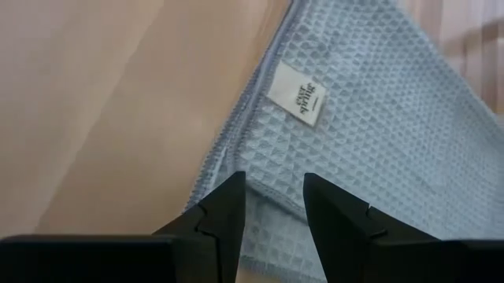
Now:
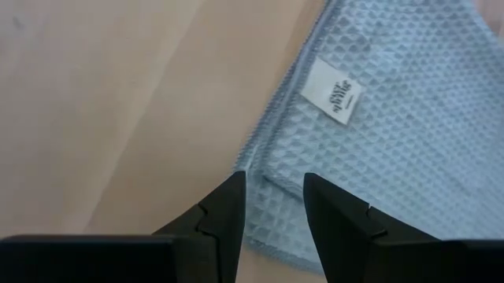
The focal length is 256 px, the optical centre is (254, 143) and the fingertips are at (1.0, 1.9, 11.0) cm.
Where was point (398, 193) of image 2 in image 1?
[370, 194]
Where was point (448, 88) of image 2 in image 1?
[403, 93]
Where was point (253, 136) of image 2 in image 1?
[221, 138]
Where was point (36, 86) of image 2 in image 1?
out of view
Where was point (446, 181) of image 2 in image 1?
[412, 181]
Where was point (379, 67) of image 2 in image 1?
[340, 73]
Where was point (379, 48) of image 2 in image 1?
[338, 55]
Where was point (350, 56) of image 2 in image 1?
[312, 61]
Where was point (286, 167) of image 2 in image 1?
[258, 170]
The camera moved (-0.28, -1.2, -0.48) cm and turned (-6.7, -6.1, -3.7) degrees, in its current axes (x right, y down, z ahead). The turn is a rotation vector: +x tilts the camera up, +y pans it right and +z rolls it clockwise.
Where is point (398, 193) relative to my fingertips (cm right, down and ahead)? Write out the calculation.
In image 1: (370, 194)
Lens distortion: small
Without the rotation = (370, 194) rotated by (6.7, 6.1, 3.7) degrees = (399, 174)
Shift in y = 174 − 193 = -19 px
Pixels from centre = 174 − 143 = 31 px
Depth = (focal length × move down − pixels from centre × move ahead) / shift = (256 × (-1.2) − 31 × (-0.48)) / (-19) = (-307.2 − (-14.88)) / (-19) = -292.32 / (-19) = 15.4 cm
Right of the camera = (x − centre x) × depth / focal length = (398 − 254) × 15.4 / 256 = 8.7 cm
Down from the camera = (y − centre y) × depth / focal length = (193 − 143) × 15.4 / 256 = 3.0 cm
From the fingertips = (right, down, depth) − fingertips = (8.7, 3.0, 15.4) − (1.0, 1.9, 11.0) = (7.7, 1.1, 4.4) cm
Between the fingers? no
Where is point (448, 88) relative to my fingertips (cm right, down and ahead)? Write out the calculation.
In image 1: (403, 93)
Lens distortion: small
Without the rotation = (403, 93) rotated by (6.7, 6.1, 3.7) degrees = (452, 68)
Shift in y = 68 − 88 = -20 px
Pixels from centre = 68 − 143 = -75 px
Depth = (focal length × move down − pixels from centre × move ahead) / shift = (256 × (-1.2) − (-75) × (-0.48)) / (-20) = (-307.2 − 36) / (-20) = -343.2 / (-20) = 17.2 cm
Right of the camera ≈ 13.3 cm
Down from the camera ≈ -3.8 cm
From the fingertips = (right, down, depth) − fingertips = (13.3, -3.8, 17.2) − (1.0, 1.9, 11.0) = (12.3, -5.7, 6.2) cm
Between the fingers? no
